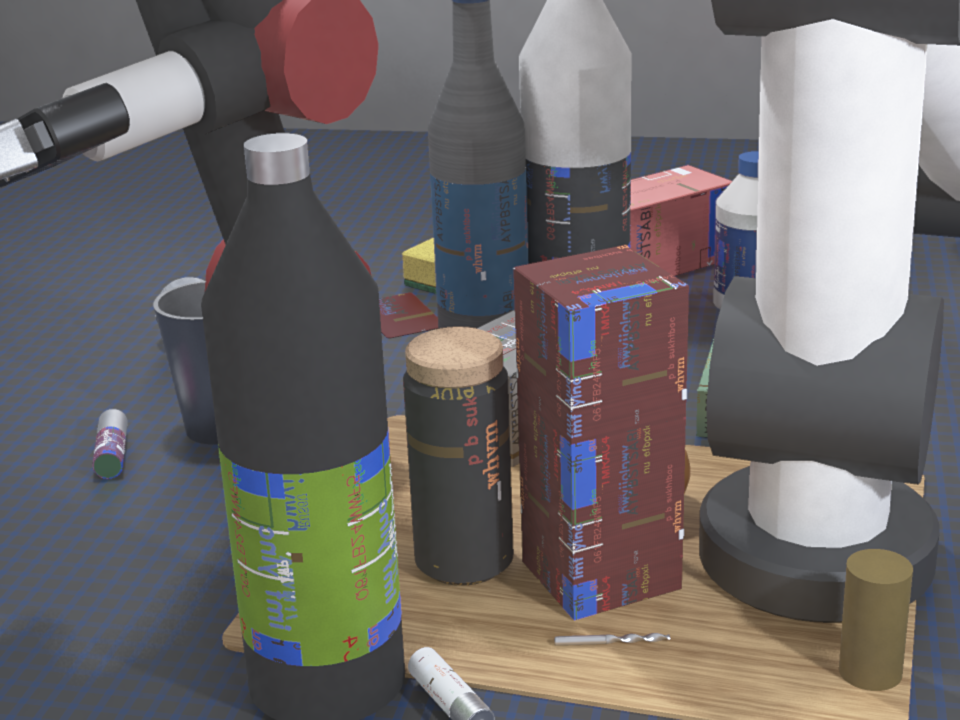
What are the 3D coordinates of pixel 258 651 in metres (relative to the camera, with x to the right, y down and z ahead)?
(-0.118, 0.155, 0.811)

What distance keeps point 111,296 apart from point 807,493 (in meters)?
0.745

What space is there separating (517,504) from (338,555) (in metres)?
0.265

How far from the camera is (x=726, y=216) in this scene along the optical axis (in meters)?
1.275

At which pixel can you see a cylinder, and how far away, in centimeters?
(875, 619), 80.9 centimeters

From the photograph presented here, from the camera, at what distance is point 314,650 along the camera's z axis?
796 millimetres

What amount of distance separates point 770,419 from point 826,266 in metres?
0.097

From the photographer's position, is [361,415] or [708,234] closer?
[361,415]

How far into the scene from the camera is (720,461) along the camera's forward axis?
3.495 ft

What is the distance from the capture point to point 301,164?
2.368ft

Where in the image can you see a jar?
[459, 455]

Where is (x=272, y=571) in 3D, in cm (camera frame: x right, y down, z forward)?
(-10.6, 10.8, 77.9)

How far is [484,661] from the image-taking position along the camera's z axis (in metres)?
0.865

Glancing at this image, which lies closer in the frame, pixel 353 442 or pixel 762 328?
pixel 353 442

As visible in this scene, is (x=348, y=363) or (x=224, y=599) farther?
(x=224, y=599)

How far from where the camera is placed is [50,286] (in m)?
1.421

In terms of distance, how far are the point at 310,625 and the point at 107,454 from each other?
1.116 ft

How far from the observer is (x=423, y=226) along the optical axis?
1532mm

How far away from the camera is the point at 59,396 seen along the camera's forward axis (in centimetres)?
120.6
